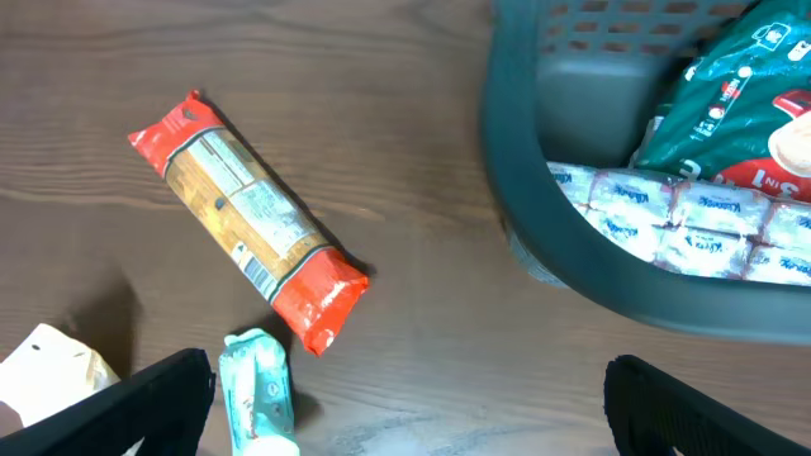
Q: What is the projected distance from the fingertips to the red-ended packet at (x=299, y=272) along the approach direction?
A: Counting only the direction the gripper points, the red-ended packet at (x=299, y=272) is ahead of the jaw tips by 24.8 cm.
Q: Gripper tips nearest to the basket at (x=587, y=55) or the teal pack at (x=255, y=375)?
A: Checking the basket at (x=587, y=55) against the teal pack at (x=255, y=375), the one nearer my gripper is the teal pack.
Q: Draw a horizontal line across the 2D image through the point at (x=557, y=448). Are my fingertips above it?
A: Yes.
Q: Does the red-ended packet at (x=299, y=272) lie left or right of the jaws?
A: Relative to the end effector, the red-ended packet at (x=299, y=272) falls on the left.
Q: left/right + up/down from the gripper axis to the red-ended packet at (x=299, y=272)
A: The alignment correction needed for the red-ended packet at (x=299, y=272) in the gripper's frame is 9.8 cm left and 12.9 cm down.
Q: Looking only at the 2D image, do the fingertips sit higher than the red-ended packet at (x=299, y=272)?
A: No.
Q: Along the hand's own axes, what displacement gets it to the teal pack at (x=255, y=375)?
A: The fingertips will meet the teal pack at (x=255, y=375) after a gripper-frame move of 13.1 cm left, 19.8 cm down and 19.1 cm forward.
